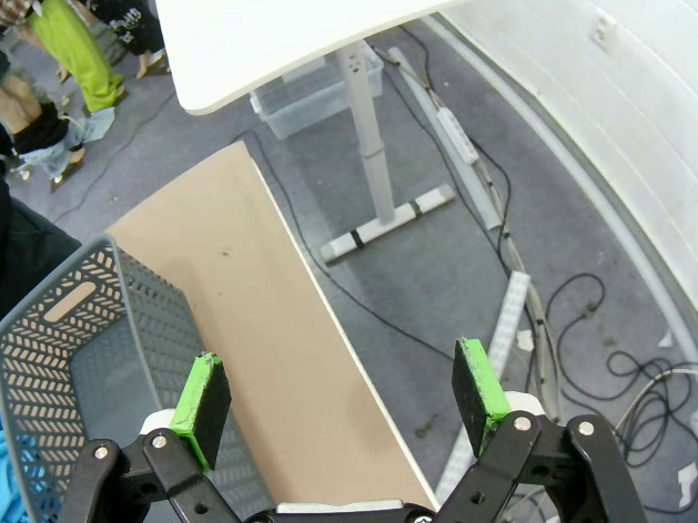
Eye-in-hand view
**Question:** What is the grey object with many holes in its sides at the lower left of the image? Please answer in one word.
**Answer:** Basket

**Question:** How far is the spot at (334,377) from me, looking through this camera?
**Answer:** Approx. 39.4 centimeters.

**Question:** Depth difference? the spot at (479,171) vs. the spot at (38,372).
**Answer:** Approx. 111.6 centimeters.

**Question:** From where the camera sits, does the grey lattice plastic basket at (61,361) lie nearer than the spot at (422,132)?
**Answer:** Yes.

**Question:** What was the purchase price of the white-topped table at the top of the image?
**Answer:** Cannot be determined from the photo

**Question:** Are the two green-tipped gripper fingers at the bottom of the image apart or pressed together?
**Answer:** Apart

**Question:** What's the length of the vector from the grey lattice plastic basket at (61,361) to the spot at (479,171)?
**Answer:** Approx. 147.5 centimeters.

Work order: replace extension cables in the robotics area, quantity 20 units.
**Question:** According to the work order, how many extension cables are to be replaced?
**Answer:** 20 units

